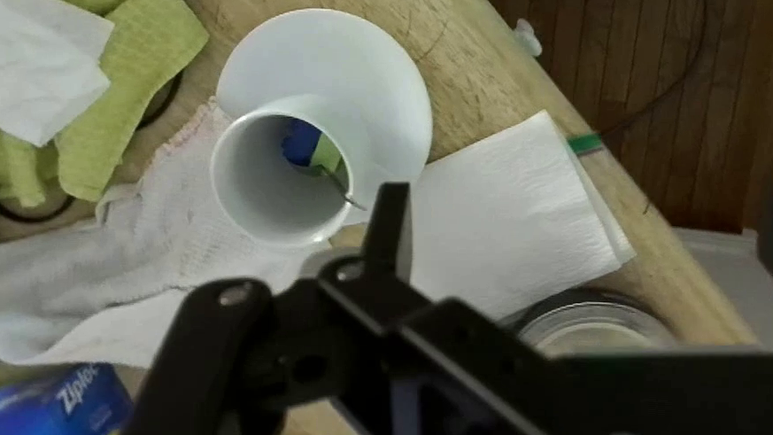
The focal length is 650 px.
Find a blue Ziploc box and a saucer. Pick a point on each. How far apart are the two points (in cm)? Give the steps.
Blue Ziploc box: pixel (39, 408), depth ≈ 50.2 cm
Saucer: pixel (326, 45), depth ≈ 49.2 cm
Offset in the image plane ≈ 35.8 cm
Depth offset = 50.2 - 49.2 = 1.0 cm
Distance = √(offset in the image plane² + depth offset²) = √(35.8² + 1.0²) = 35.8 cm
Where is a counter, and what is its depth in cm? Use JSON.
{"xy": [667, 262], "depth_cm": 52.5}
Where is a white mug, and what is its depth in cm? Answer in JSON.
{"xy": [279, 178], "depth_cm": 47.5}
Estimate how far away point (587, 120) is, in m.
1.506
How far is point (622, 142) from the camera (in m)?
1.513
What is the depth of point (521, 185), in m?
0.516
